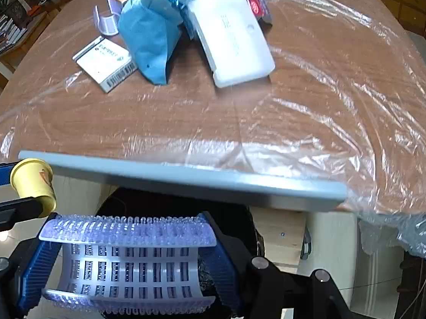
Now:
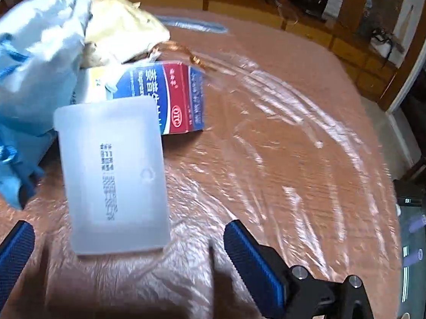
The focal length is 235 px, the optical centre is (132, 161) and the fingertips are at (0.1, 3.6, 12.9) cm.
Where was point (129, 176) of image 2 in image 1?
[241, 30]
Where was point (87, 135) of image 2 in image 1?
[211, 12]
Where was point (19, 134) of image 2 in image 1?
[168, 22]
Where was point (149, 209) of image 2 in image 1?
[258, 47]
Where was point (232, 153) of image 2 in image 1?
[296, 34]
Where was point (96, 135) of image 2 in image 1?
[216, 11]
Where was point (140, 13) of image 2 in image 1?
out of view
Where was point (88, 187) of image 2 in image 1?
[220, 38]
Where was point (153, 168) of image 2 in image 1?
[253, 25]
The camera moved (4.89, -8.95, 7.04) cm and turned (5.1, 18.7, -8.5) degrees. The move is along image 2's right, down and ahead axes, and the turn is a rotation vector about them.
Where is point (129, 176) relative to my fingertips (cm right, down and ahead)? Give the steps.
Same point in image 1: (241, 30)
Lens distortion: too large to triangulate
Depth by eye ≈ 11.6 cm
Right of the camera = (x - centre x) * depth / focal length = (129 - 132) * 11.6 / 235 = -0.1 cm
Down from the camera = (y - centre y) * depth / focal length = (176 - 161) * 11.6 / 235 = 0.7 cm
From the fingertips = (right, down, depth) - fingertips = (-0.1, 0.7, 11.6) - (0.1, 3.6, 12.9) = (-0.2, -2.9, -1.3) cm
Would the fingertips close on that exact spot? no
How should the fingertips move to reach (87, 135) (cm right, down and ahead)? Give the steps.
Same point in image 1: (211, 12)
Lens distortion: too large to triangulate
Depth by eye ≈ 11.5 cm
Right of the camera = (x - centre x) * depth / focal length = (87 - 132) * 11.5 / 235 = -2.2 cm
Down from the camera = (y - centre y) * depth / focal length = (135 - 161) * 11.5 / 235 = -1.3 cm
From the fingertips = (right, down, depth) - fingertips = (-2.2, -1.3, 11.5) - (0.1, 3.6, 12.9) = (-2.3, -4.9, -1.4) cm
Would the fingertips close on that exact spot? no
